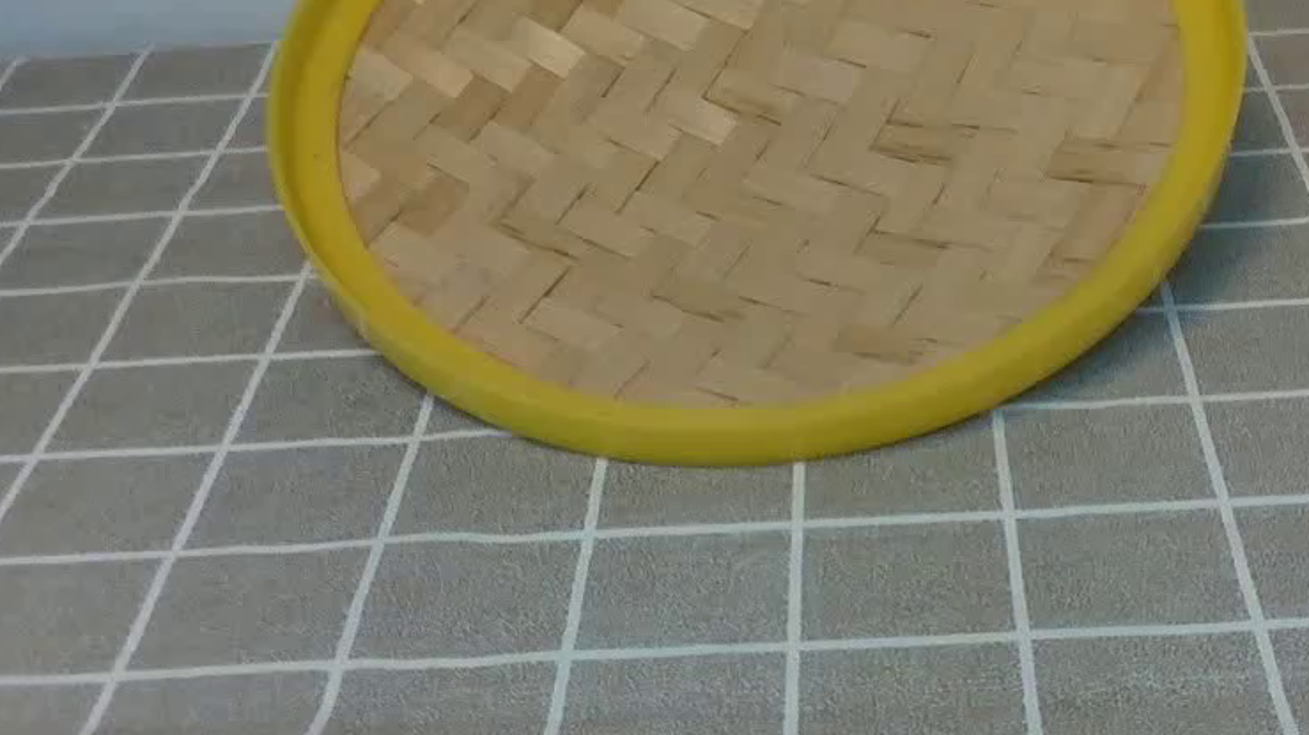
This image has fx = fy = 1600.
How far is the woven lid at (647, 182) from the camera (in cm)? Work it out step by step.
Actual size ≈ 25.2 cm
Edge pixels: (277, 182), (1219, 182)
Size in the image = 1219 − 277 = 942 px
Distance from the camera = focal length × actual size ÷ size in the image = 1600 × 25.2 ÷ 942 = 42.8 cm
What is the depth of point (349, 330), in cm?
43.9
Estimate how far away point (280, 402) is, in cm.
41.5
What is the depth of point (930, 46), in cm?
46.6
